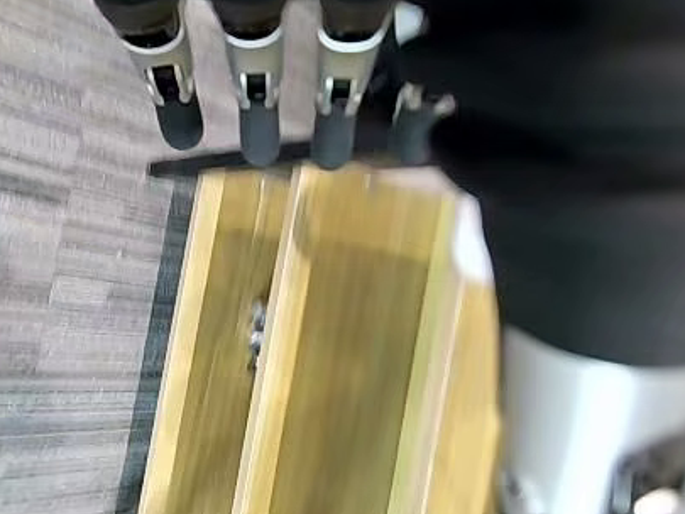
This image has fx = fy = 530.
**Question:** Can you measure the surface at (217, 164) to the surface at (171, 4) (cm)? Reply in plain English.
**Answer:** The surface at (171, 4) lies at a distance from the surface at (217, 164) of about 48.3 centimetres.

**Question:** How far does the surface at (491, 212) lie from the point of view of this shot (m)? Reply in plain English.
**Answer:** The camera sees the surface at (491, 212) at a depth of 0.065 metres.

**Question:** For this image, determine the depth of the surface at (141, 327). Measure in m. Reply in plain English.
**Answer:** Measured from the camera, the surface at (141, 327) is 0.665 metres away.

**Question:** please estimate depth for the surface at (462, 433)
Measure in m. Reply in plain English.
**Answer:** The distance from the camera to the surface at (462, 433) is 0.370 metres.

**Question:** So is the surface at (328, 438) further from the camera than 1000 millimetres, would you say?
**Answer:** No

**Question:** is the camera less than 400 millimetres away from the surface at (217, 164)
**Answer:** No

